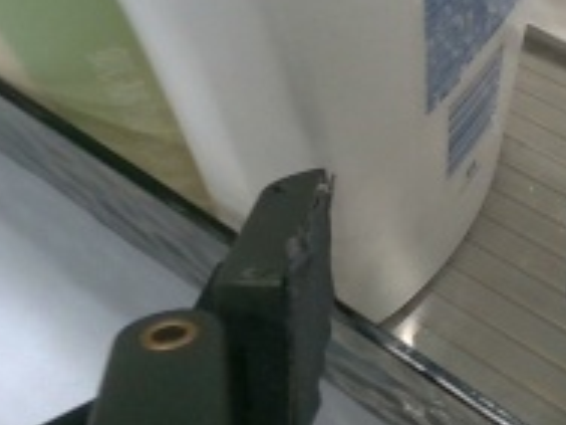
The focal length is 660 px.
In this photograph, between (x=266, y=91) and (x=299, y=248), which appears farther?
(x=266, y=91)

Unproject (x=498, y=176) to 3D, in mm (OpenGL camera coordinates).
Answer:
(70, 12, -206)

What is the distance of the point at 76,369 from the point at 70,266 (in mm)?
33

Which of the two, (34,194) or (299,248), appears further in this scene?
(34,194)

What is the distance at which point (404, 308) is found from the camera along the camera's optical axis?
19.1cm

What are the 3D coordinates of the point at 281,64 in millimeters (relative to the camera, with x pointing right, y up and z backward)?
(0, 22, -98)

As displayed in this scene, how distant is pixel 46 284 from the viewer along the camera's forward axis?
0.21 metres

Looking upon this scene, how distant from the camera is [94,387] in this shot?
197mm

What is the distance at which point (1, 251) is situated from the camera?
0.22m

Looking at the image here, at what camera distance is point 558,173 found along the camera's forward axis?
0.20 m

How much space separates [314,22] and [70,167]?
0.10 metres

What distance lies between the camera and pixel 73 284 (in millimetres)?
214

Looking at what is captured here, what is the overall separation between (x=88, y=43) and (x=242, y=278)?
0.270 ft

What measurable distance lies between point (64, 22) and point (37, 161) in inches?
3.19

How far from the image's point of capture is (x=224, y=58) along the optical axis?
0.10m

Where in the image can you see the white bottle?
(362, 4)

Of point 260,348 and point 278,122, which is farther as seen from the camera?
point 278,122

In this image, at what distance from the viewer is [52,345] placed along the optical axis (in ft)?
0.67
